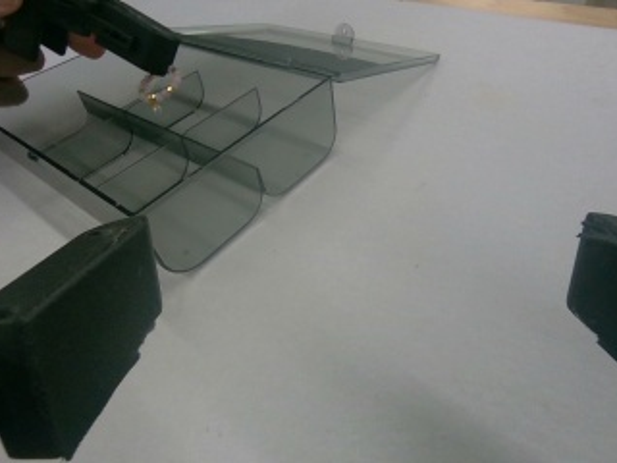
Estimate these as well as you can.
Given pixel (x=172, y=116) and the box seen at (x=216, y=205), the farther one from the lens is pixel (x=172, y=116).
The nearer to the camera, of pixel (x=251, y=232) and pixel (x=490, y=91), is pixel (x=251, y=232).
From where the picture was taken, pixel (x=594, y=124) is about two hundred twenty-seven millimetres away.
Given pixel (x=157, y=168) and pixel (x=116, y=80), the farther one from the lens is pixel (x=116, y=80).
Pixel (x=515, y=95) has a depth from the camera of two hundred fifty-nine millimetres.
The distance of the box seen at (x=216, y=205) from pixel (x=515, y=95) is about two hundred one millimetres.
